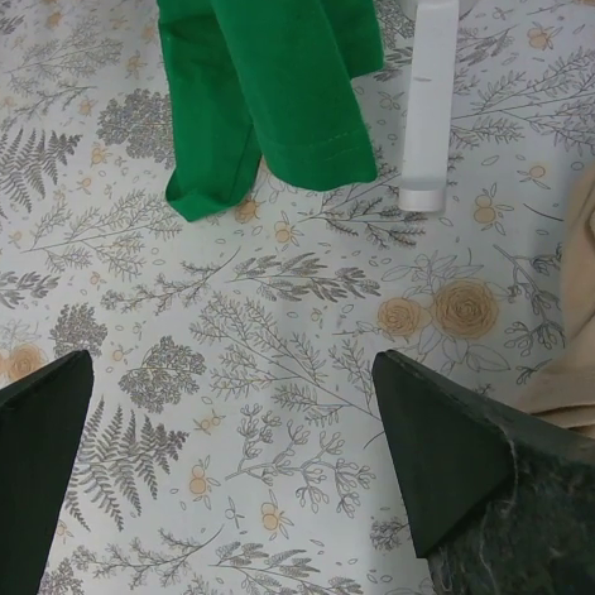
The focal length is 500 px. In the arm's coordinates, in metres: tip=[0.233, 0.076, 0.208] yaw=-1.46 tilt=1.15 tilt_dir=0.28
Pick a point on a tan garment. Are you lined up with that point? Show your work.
Tan garment: at (582, 392)
Where the gripper would land, going straight down: (346, 393)
Offset right in the image ≈ 0.106 m
Offset up in the image ≈ -0.009 m
Image right, in the arm's axes = (cos(yaw), sin(yaw)) = (cos(-1.46), sin(-1.46)) = (0.111, -0.994)
Image up, in the arm's axes = (-sin(yaw), cos(yaw)) = (0.994, 0.111)
Move = offset right × image right + offset up × image up = 0.106 × (0.111, -0.994) + (-0.009) × (0.994, 0.111) = (0.003, -0.106) m
Target = tip + move = (0.233, 0.076) + (0.003, -0.106) = (0.236, -0.030) m
Length of the move = √(0.003² + (-0.106)²) = 0.106 m
Lined up (within 0.02 m)? 0.106 ≥ 0.02, so no
